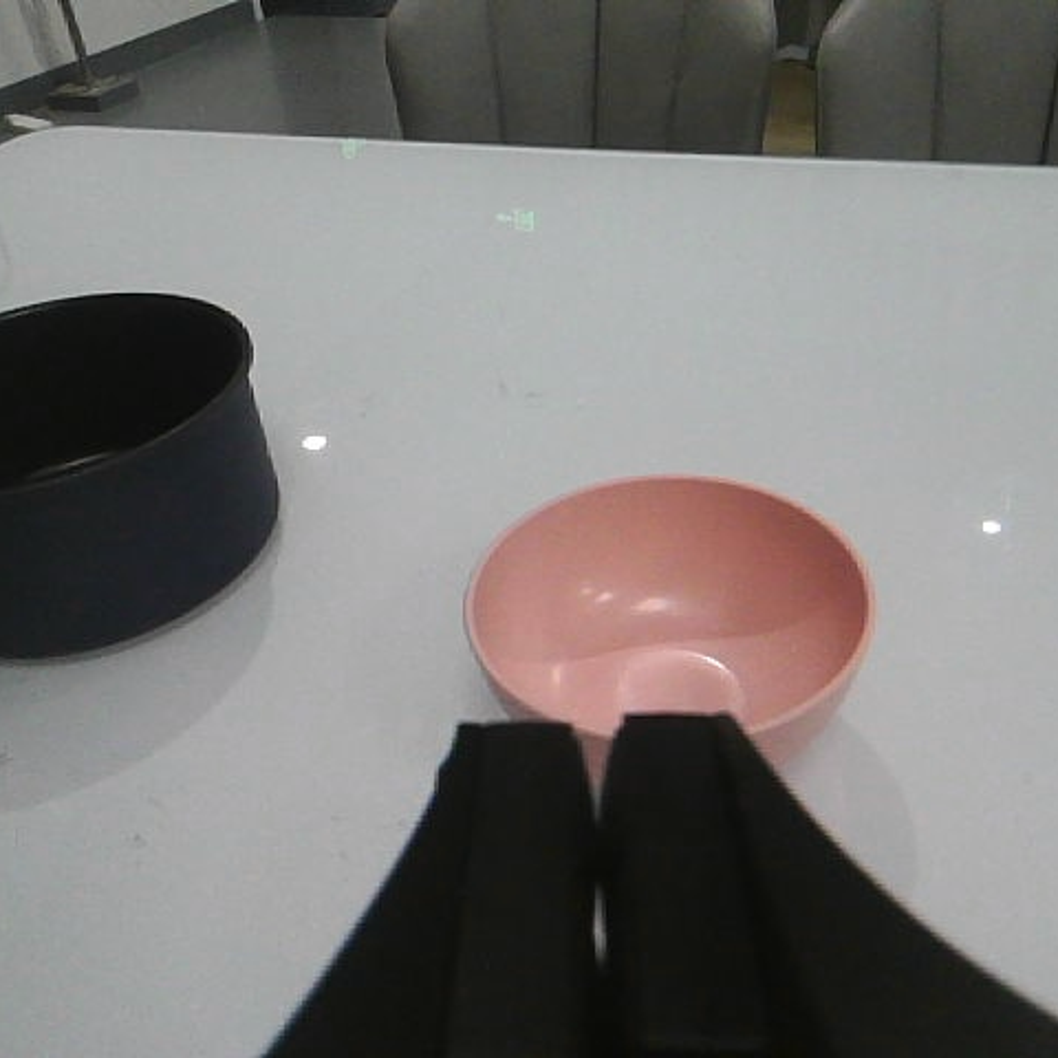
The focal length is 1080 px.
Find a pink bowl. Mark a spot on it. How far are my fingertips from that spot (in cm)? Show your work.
Where the fingertips would meet: at (600, 801), depth ≈ 11.7 cm
Pink bowl: at (644, 594), depth ≈ 41.4 cm
Ahead = object depth − fingertip depth = 41.4 − 11.7 = 29.7 cm
Right of the fingertips ≈ 2.5 cm
Down from the fingertips ≈ 0.3 cm
Straight-line distance = √(ahead² + right² + down²) = √(29.7² + 2.5² + 0.3²) = 29.8 cm
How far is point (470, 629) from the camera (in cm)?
34.5
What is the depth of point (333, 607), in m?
0.45
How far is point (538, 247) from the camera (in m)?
0.75
